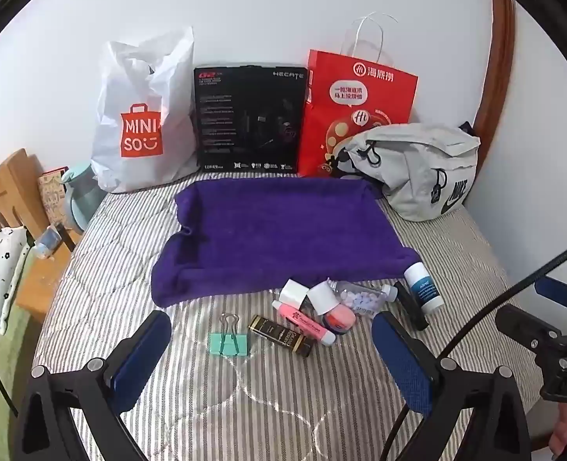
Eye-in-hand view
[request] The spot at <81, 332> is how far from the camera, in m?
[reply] The depth is 0.22 meters.
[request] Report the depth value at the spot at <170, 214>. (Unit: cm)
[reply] It's roughly 41 centimeters from the lens.
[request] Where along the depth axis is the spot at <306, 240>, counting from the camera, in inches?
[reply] About 15 inches.
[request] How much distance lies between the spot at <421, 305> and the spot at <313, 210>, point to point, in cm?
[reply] It's about 25 centimeters.
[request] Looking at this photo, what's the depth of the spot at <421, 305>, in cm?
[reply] The camera is 29 centimeters from the spot at <421, 305>.
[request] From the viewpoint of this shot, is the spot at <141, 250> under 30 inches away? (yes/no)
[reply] Yes.
